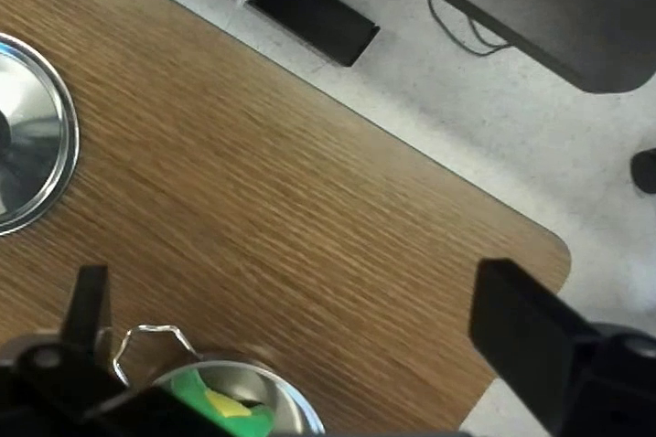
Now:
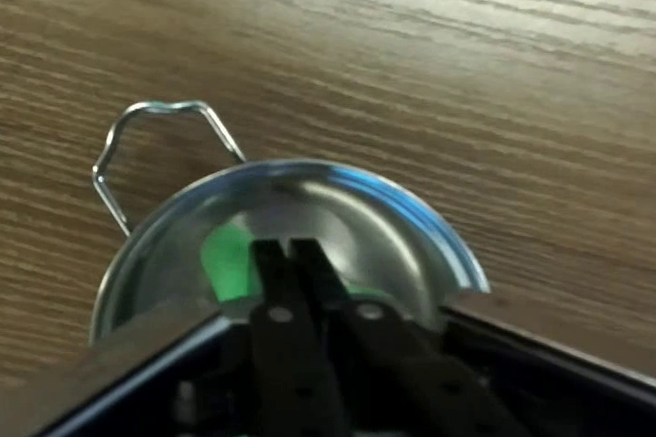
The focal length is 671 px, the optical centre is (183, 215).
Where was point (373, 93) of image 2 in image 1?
[283, 343]
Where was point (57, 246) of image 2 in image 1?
hidden
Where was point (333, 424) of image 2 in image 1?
on the gripper
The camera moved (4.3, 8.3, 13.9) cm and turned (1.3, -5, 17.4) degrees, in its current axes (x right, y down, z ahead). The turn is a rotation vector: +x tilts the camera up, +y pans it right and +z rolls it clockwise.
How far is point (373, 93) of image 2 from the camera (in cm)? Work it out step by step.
Same point in image 1: (283, 343)
Lens distortion: small
Corrected for the turn = (283, 343) rotated by (-1.3, 5, -17.4) degrees = (381, 316)
Shift in y = 316 - 93 = 223 px
Pixels from centre = 316 - 215 = 101 px
Depth = (focal length × move down - pixels from centre × move ahead) / shift = (671 × 8.3 - 101 × 13.9) / 223 = (5569.3 - 1403.9) / 223 = 4165.4 / 223 = 18.7 cm
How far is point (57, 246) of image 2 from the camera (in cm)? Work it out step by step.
Same point in image 1: hidden, so can't triangulate
Depth by eye ≈ 19.9 cm
